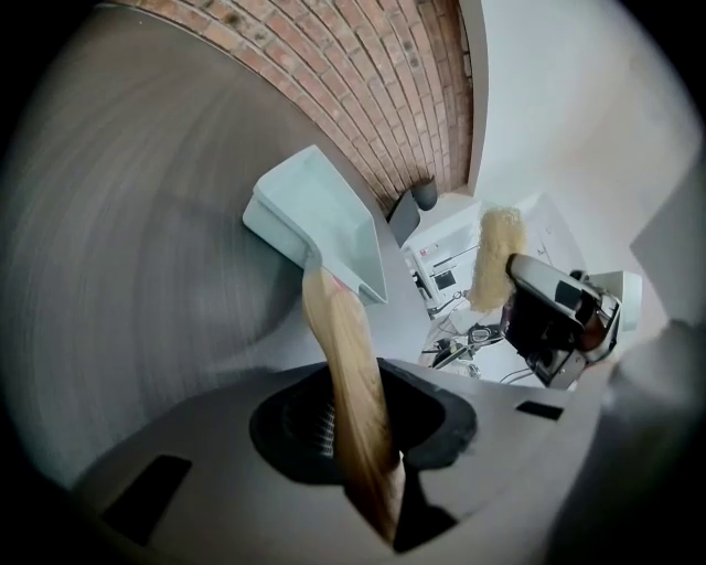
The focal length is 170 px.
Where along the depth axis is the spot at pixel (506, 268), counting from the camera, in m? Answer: around 0.123 meters
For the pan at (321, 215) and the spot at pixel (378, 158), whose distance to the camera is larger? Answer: the spot at pixel (378, 158)
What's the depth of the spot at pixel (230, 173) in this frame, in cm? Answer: around 10.1 centimeters
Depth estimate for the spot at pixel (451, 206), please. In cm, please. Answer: around 118.1 centimeters
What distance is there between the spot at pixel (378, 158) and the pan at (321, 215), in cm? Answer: around 73.9 centimeters
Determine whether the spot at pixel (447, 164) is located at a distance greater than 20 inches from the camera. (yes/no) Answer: yes
